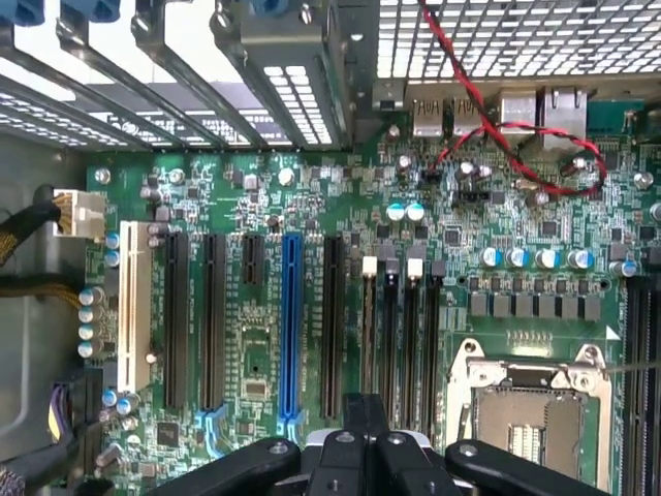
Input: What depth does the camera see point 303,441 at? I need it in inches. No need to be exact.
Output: about 8 in
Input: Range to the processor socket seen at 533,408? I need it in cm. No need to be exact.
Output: about 20 cm
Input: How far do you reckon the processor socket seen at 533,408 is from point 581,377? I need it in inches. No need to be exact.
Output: about 1 in
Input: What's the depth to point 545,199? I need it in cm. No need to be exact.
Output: about 18 cm
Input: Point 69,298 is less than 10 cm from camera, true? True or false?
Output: false
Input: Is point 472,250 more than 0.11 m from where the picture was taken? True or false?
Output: true
